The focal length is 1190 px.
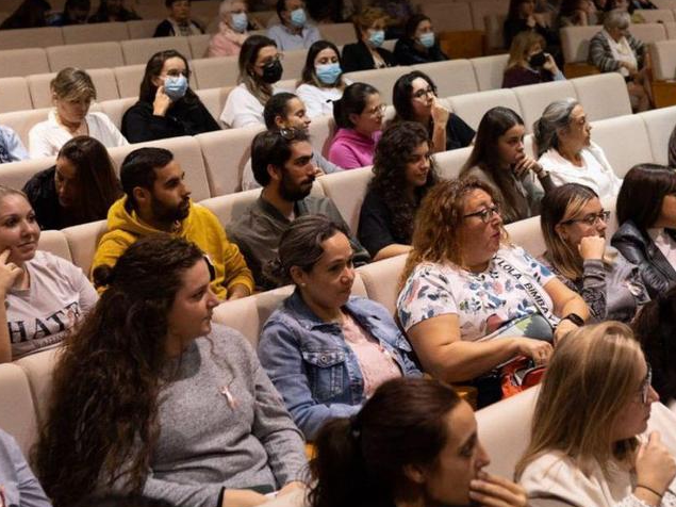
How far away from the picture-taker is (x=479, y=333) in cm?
264

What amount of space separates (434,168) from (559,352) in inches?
68.9

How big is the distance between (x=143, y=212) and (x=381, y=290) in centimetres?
63

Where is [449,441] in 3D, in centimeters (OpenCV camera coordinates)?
(15, 24, 155)

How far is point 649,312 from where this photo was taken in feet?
7.47

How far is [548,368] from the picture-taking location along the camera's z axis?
71.9 inches

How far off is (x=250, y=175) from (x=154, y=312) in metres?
1.69

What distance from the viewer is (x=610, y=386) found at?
1.78 metres

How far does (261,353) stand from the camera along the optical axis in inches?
91.2

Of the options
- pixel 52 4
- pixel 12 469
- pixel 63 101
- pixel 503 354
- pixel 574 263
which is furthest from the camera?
pixel 52 4

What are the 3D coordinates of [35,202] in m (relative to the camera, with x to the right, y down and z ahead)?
(-0.81, -0.14, 3.18)

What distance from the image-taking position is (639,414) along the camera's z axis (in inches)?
71.3

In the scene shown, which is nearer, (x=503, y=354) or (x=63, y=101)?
(x=503, y=354)

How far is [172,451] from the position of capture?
1977 millimetres

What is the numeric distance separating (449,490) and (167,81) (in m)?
2.90

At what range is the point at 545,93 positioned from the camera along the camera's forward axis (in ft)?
16.0

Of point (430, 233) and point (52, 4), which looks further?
point (52, 4)

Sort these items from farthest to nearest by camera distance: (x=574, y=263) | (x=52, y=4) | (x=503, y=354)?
1. (x=52, y=4)
2. (x=574, y=263)
3. (x=503, y=354)

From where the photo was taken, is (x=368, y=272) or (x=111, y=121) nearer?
(x=368, y=272)

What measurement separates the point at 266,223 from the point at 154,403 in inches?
48.5

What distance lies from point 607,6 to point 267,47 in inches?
138

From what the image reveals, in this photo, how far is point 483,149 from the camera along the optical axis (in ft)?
12.0

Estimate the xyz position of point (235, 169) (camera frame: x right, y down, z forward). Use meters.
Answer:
(-0.33, -0.27, 3.79)
